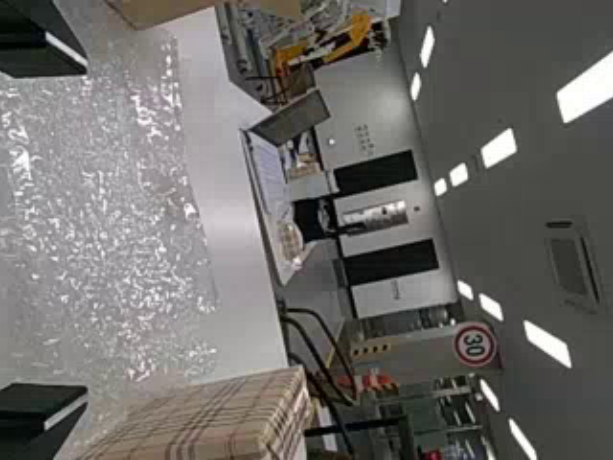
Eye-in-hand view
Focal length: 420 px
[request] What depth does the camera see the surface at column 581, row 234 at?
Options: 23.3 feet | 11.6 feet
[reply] 11.6 feet
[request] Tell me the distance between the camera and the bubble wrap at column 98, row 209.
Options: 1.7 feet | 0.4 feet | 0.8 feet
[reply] 0.8 feet
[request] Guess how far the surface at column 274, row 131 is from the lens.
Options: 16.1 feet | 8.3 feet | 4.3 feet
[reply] 4.3 feet
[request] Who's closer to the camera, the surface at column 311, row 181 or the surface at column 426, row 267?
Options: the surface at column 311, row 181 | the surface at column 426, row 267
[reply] the surface at column 311, row 181
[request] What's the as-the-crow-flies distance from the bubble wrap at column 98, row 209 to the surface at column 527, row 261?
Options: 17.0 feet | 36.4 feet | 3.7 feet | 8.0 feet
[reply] 17.0 feet
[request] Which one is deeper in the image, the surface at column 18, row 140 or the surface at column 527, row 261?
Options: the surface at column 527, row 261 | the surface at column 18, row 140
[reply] the surface at column 527, row 261
